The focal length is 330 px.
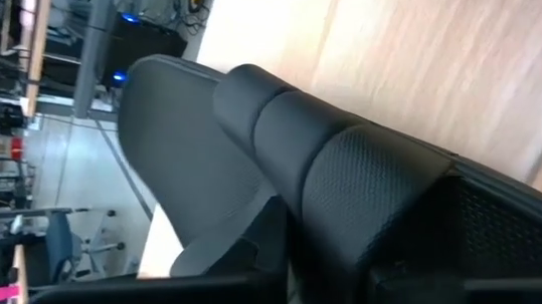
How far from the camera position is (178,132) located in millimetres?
168

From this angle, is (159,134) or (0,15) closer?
(159,134)

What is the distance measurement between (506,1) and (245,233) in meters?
0.23

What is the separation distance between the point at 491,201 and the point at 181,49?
2.62m

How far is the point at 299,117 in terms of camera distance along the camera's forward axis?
0.09 metres

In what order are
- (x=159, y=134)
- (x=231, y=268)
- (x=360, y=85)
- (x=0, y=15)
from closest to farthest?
(x=231, y=268), (x=159, y=134), (x=360, y=85), (x=0, y=15)

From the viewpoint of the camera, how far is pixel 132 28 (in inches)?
93.77

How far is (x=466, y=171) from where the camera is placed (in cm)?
7.6

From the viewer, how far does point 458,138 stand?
0.734ft

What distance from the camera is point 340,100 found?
0.977 feet

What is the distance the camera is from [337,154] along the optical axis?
0.08 metres

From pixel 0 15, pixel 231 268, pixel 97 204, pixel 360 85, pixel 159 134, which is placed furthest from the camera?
pixel 97 204

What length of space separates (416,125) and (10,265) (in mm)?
3615

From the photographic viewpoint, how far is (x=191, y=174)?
16.5 cm

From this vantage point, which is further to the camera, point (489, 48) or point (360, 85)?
point (360, 85)

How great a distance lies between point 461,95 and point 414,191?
0.629 feet

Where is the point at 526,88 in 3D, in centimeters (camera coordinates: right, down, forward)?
(15.8, -3.9, 19.7)

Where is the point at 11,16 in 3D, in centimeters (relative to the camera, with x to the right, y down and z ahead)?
(-171.9, -89.9, 216.7)

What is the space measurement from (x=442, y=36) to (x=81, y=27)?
2714mm

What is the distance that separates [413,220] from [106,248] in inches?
139.99

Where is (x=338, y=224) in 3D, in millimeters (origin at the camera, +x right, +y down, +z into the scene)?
(16, 17, 75)

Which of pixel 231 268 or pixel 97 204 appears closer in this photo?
pixel 231 268

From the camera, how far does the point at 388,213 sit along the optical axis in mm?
68
